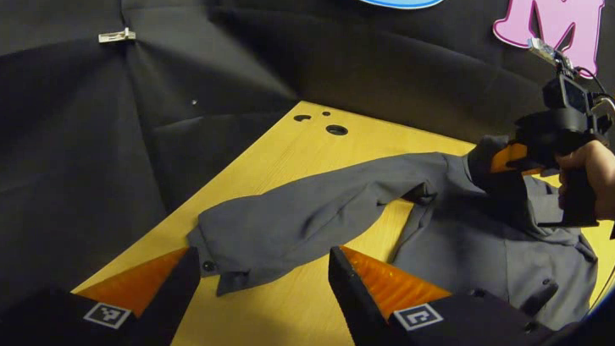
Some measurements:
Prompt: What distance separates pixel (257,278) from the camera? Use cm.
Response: Pixel (257,278) sits about 29.1 centimetres away.

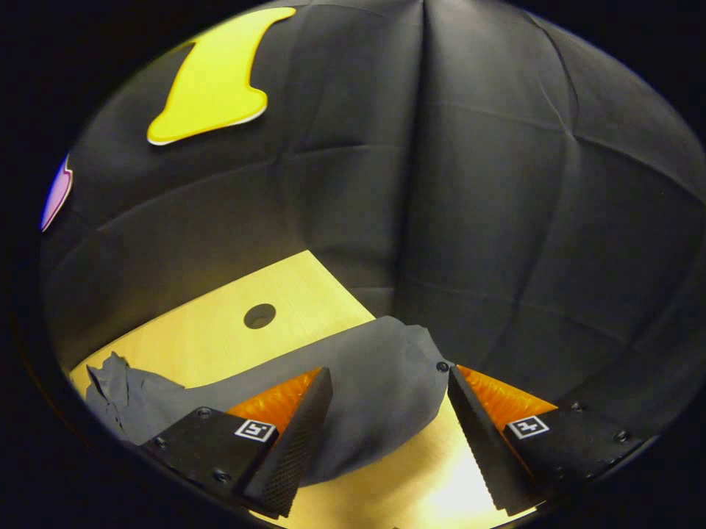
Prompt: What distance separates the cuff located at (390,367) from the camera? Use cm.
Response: The cuff located at (390,367) sits about 21.4 centimetres away.

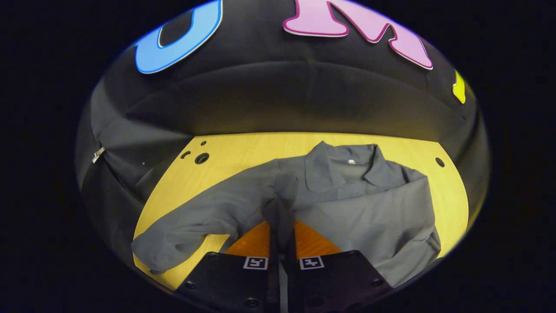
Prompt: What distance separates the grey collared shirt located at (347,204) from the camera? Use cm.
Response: The grey collared shirt located at (347,204) sits about 22.5 centimetres away.

